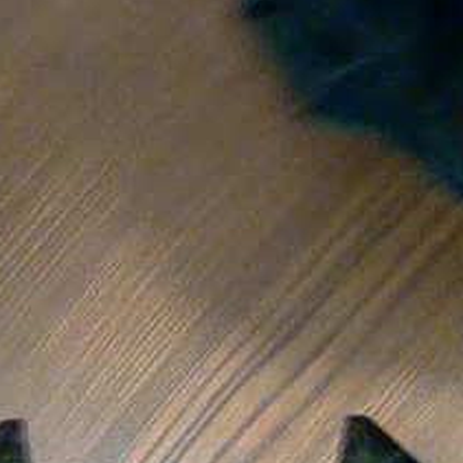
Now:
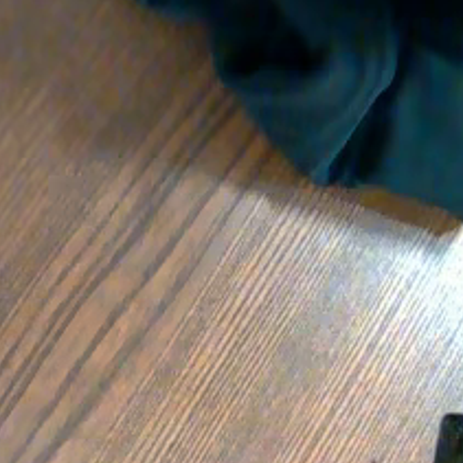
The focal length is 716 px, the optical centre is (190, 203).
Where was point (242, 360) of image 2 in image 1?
hidden
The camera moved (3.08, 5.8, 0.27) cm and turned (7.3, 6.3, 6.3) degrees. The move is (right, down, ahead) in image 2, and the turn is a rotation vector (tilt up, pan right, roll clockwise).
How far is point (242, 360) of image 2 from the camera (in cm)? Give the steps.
Same point in image 1: hidden, so can't triangulate
Depth by eye ≈ 23.2 cm
